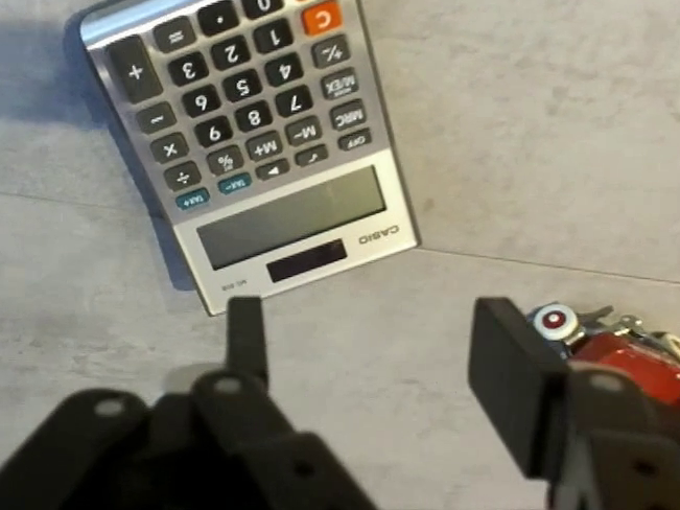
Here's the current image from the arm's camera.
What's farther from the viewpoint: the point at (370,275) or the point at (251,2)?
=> the point at (370,275)
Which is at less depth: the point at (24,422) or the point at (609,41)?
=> I'd say the point at (609,41).
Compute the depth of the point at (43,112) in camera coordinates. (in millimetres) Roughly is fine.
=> That's 292 millimeters.
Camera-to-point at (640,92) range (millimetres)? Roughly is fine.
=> I'd say 358 millimeters.
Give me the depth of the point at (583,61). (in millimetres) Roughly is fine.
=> Depth: 341 millimeters.
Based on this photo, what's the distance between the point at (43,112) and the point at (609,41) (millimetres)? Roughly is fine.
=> roughly 234 millimeters
